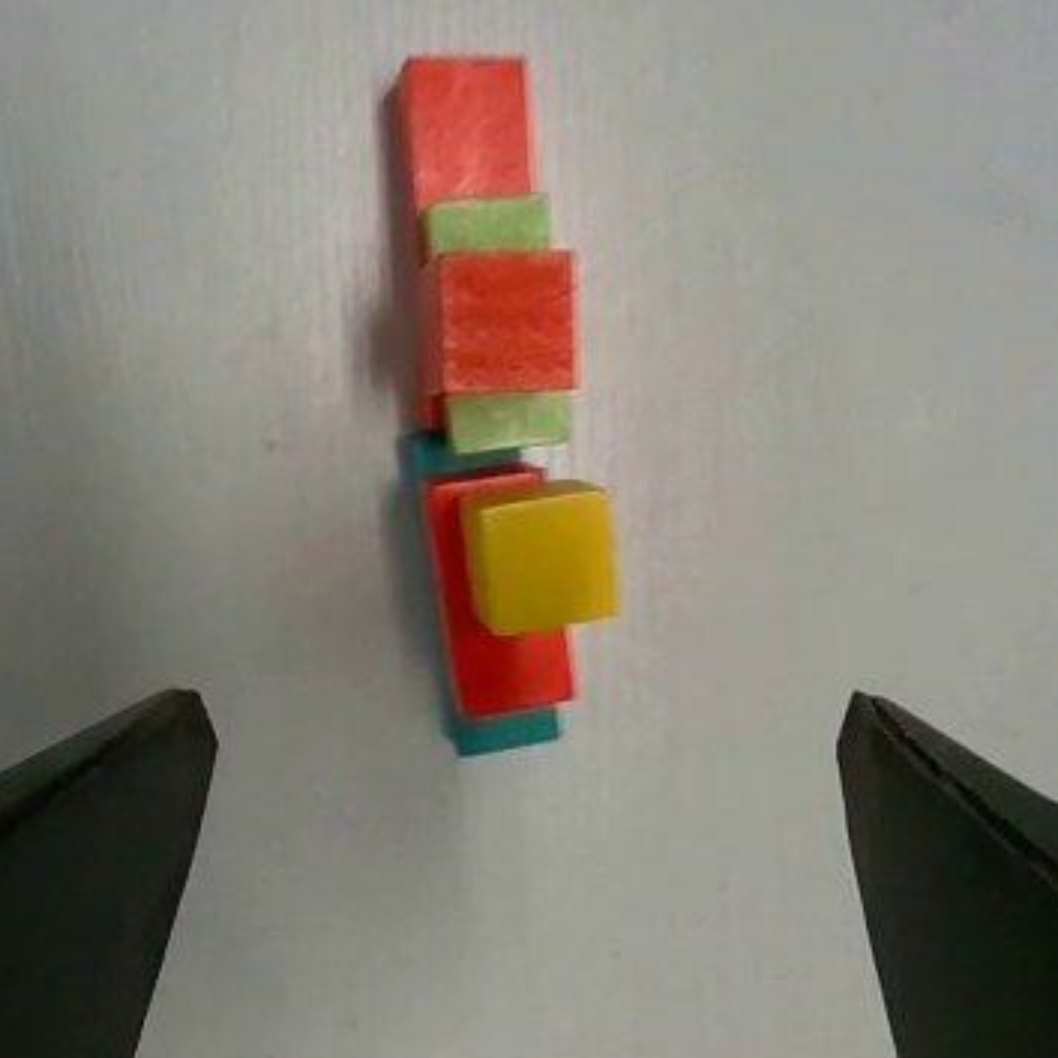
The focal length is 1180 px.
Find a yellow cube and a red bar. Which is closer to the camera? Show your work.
Yellow cube: pixel (534, 537), depth: about 21.9 cm
Red bar: pixel (502, 672), depth: about 24.7 cm
Depths: 21.9 < 24.7
Closer to the camera: yellow cube
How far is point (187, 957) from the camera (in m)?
0.28
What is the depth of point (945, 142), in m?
0.29
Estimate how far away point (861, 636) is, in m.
0.31
